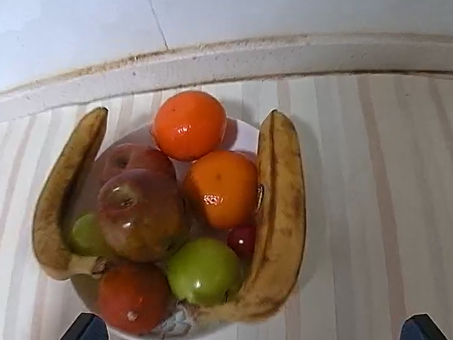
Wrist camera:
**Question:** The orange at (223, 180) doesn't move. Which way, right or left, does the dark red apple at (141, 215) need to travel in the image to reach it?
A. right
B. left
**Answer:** A. right

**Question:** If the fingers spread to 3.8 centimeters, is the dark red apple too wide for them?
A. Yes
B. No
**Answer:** A. Yes

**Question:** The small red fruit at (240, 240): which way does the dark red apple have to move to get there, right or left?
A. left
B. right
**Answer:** B. right

